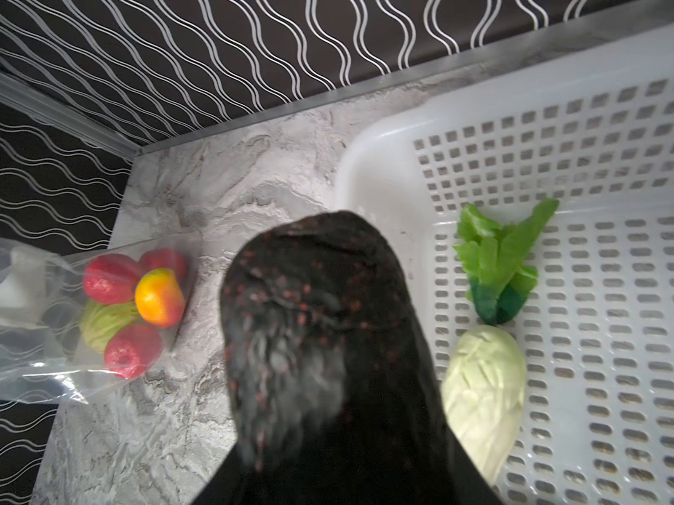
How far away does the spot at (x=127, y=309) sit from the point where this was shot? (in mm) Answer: 359 mm.
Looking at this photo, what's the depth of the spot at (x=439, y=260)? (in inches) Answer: 9.7 in.
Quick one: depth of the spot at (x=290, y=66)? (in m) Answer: 0.378 m.
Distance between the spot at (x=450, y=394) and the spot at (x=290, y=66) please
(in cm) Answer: 40.0 cm.
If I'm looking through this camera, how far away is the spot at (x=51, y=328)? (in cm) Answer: 32.6 cm.
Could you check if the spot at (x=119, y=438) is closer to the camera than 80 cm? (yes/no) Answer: Yes.
